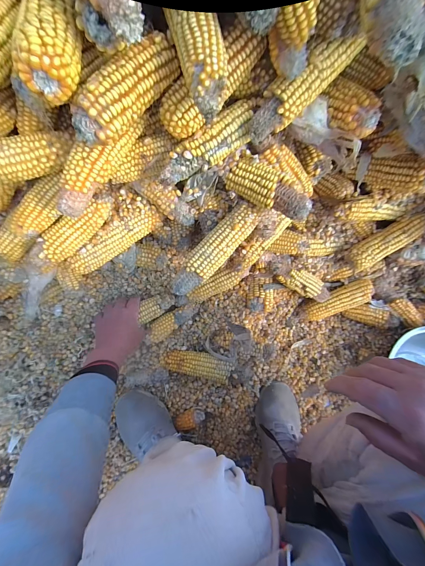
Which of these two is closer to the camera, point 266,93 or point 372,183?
point 266,93

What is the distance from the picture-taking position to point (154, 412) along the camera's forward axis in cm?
50.0

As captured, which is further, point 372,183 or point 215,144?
point 372,183

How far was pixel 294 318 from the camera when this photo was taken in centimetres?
58.4

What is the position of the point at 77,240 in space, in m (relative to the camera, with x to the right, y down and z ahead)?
(-0.210, -0.066, 0.392)

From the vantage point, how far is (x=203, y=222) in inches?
16.54

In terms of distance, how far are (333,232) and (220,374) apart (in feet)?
1.243

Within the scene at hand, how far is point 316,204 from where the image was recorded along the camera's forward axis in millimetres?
527

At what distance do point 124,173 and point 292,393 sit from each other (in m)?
0.536

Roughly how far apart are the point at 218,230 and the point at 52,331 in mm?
430

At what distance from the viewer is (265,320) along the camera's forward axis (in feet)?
1.869

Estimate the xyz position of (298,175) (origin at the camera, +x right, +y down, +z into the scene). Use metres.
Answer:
(0.131, -0.163, 0.382)

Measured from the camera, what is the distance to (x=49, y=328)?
1.785ft

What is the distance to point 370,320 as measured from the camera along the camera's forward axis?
586mm

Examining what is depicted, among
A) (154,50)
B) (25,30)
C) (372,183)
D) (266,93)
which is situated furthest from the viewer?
(372,183)

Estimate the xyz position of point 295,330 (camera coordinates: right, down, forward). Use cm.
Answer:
(19.3, 11.0, 58.4)

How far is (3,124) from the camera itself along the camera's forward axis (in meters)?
0.318

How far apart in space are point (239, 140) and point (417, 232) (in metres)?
0.415

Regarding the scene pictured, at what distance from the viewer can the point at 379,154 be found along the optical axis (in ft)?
1.375

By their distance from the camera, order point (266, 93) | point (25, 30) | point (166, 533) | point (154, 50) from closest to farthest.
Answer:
1. point (166, 533)
2. point (25, 30)
3. point (154, 50)
4. point (266, 93)

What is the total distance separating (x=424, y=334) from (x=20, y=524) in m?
0.770

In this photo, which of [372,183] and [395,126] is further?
[372,183]

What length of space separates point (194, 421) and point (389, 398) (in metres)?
0.388
